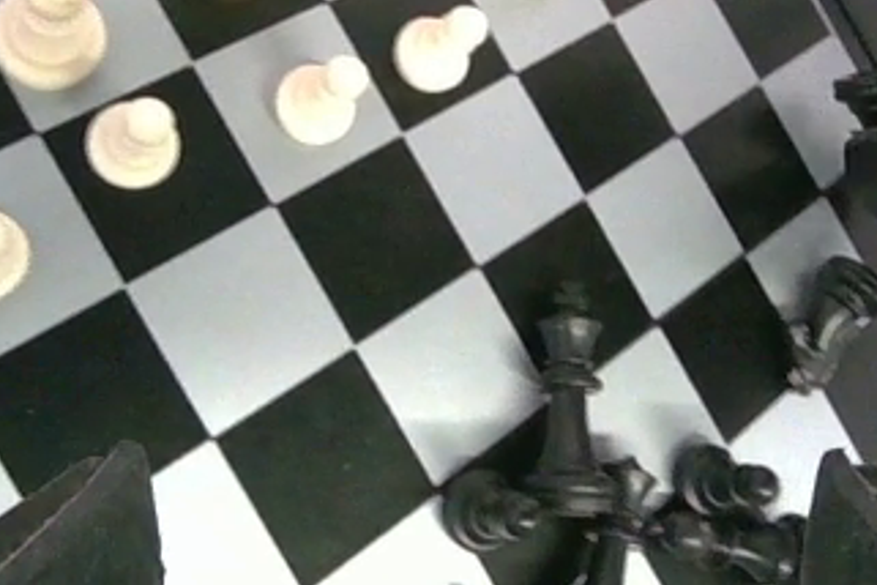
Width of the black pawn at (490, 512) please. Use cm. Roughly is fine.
Around 2 cm.
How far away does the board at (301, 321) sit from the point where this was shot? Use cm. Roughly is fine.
Around 20 cm.
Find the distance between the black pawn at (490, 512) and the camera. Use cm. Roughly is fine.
Around 20 cm.
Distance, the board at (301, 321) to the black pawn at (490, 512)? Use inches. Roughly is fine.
Around 2 in.
